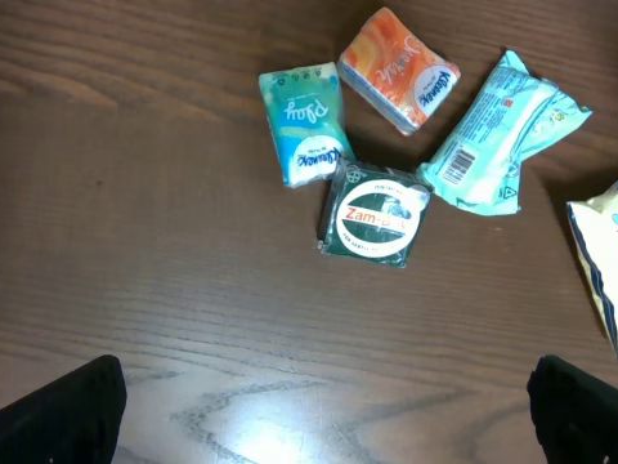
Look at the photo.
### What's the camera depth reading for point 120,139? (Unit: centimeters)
around 29.7 cm

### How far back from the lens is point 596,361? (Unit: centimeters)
around 33.0 cm

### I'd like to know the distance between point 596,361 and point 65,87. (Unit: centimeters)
around 45.5 cm

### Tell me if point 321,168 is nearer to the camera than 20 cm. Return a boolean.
false

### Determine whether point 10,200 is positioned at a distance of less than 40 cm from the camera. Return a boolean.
true

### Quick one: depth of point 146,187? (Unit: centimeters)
around 29.8 cm

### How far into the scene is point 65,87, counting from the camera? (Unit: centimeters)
around 29.3 cm

